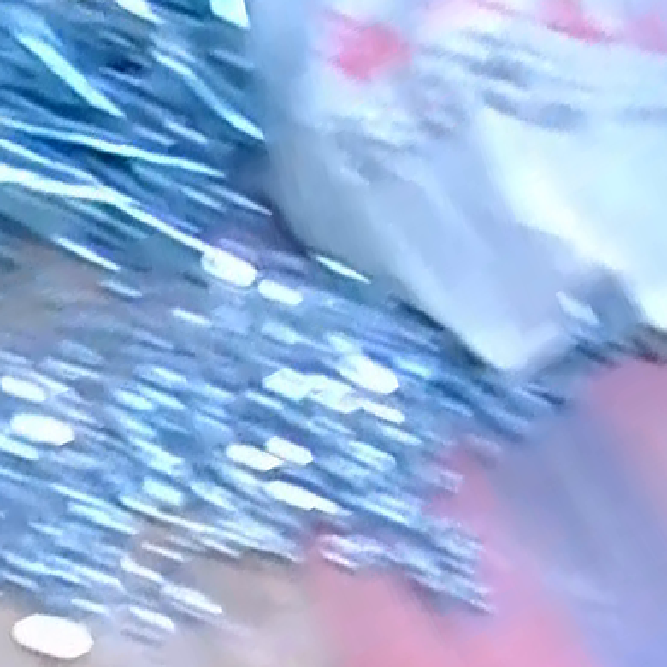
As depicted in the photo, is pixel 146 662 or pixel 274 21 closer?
pixel 146 662

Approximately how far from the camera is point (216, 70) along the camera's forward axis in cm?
76.4

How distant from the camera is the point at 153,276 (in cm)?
69.7

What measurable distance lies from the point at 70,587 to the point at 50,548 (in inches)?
0.89

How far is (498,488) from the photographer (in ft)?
2.003

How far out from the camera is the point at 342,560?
0.555m

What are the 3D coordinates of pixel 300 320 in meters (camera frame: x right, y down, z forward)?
(-0.018, -0.007, 0.651)

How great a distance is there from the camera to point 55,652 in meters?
0.497

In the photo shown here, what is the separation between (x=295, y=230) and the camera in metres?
0.733

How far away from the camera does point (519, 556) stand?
582mm

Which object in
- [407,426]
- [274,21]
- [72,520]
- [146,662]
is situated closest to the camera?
[146,662]

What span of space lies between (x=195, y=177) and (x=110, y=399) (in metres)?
0.199

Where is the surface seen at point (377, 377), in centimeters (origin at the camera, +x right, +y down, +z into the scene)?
(2.2, 2.2, 62.7)

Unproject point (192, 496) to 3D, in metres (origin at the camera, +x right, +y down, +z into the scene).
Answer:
(-0.065, 0.075, 0.570)

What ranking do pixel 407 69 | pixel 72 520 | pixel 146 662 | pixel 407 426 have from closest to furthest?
pixel 146 662
pixel 72 520
pixel 407 426
pixel 407 69

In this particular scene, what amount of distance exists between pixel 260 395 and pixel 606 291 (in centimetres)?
21.2

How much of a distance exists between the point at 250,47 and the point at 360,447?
0.284m

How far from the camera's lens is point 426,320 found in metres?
0.652

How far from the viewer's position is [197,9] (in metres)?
0.752

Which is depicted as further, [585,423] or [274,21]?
[274,21]

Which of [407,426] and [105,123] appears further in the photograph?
[105,123]

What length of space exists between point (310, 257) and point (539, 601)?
25.3cm

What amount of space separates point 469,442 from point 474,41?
0.815 ft
